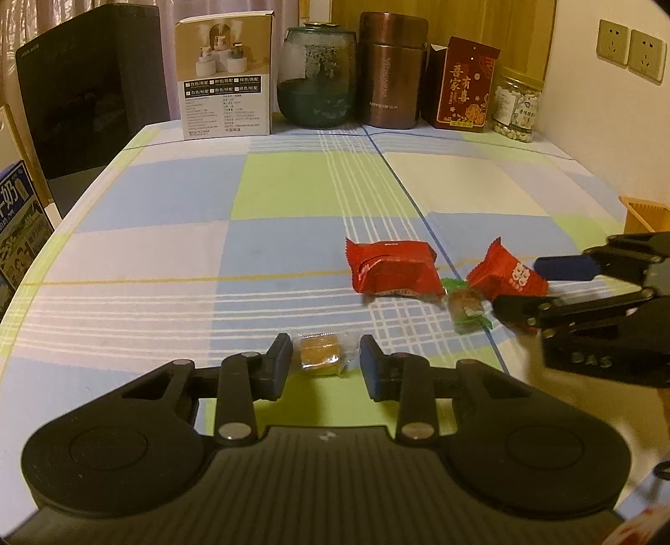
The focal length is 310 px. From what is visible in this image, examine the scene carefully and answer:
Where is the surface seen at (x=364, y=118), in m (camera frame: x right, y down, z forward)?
(0.062, -0.239, 0.467)

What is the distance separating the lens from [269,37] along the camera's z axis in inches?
12.66

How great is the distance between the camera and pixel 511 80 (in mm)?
435

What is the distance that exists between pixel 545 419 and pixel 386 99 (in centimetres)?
48.1

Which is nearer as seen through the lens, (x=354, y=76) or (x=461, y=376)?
(x=461, y=376)

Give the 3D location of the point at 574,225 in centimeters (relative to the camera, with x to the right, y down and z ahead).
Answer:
(30.2, -4.8, 28.9)

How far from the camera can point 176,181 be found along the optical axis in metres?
0.314

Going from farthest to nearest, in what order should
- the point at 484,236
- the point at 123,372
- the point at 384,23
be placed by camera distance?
the point at 384,23, the point at 484,236, the point at 123,372

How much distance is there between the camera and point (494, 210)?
29.8 centimetres

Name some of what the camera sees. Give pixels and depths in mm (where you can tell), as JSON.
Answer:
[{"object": "red box", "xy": [465, 84], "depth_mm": 425}, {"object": "blue carton", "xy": [21, 235]}, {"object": "nut jar", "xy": [515, 109], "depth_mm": 457}, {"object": "clear wrapper", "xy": [320, 354]}, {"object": "white box", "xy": [226, 80], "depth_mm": 353}, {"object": "glass jar", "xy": [318, 80]}]

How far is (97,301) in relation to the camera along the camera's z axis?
0.185 m

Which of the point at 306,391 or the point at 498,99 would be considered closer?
the point at 306,391

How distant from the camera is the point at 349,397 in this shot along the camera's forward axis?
0.153 metres

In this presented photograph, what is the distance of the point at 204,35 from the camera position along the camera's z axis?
0.995 feet

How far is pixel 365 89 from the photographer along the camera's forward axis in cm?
43.8

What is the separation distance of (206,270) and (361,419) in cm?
14.7

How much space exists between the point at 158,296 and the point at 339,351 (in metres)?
0.130

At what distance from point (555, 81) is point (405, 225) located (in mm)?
618
